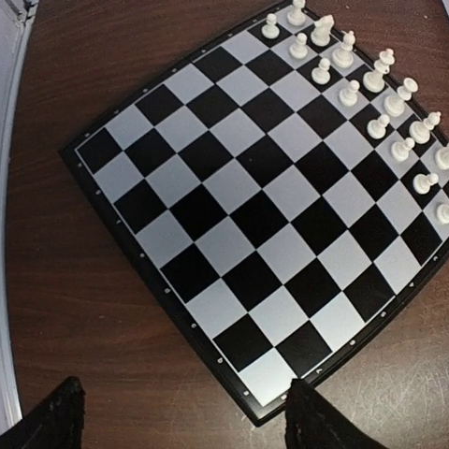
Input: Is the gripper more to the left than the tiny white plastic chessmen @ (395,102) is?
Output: yes
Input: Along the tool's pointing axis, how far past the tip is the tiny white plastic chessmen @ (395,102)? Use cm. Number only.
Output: 16.9
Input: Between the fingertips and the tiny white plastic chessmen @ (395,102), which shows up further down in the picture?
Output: the fingertips
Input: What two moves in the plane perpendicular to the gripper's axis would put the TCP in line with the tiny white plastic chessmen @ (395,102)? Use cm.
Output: right: 17.4; up: 10.1
